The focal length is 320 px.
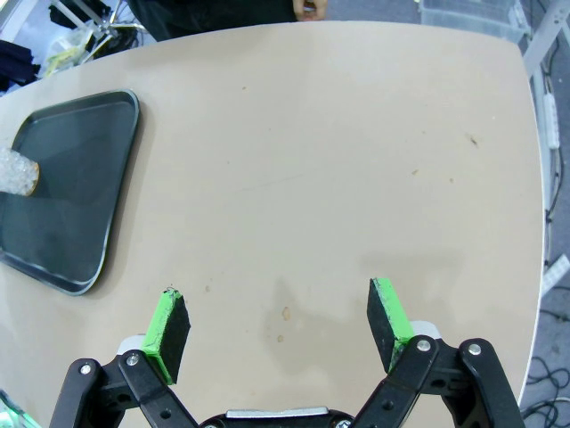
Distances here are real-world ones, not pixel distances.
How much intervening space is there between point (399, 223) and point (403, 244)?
0.02 meters

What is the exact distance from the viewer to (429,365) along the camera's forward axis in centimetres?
8.0

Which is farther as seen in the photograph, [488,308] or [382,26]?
[382,26]

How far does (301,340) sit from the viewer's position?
25.7 cm

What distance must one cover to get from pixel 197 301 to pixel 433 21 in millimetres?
1459

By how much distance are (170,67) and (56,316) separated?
353mm

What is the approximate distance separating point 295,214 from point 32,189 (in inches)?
16.23

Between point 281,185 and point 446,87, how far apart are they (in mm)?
186

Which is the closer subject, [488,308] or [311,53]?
[488,308]

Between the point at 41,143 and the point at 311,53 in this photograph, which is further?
the point at 41,143

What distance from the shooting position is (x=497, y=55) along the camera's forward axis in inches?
10.07

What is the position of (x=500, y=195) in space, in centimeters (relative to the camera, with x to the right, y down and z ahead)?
(18.7, -2.2, 23.6)

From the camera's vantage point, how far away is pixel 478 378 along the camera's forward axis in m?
0.07

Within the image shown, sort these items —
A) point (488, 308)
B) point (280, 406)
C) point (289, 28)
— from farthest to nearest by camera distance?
point (289, 28) > point (280, 406) > point (488, 308)

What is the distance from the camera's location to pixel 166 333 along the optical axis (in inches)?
4.24

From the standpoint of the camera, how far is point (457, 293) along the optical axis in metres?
0.23

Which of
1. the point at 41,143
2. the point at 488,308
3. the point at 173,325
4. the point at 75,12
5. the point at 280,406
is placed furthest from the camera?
the point at 75,12

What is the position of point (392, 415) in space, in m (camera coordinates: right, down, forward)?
(0.027, 0.048, 0.067)

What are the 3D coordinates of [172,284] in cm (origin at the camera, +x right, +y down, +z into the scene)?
(-11.0, 6.2, 29.7)

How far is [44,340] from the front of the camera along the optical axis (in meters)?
0.33

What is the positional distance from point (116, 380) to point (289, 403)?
0.20m

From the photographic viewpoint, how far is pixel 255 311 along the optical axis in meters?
0.27

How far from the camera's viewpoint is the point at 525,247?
222mm
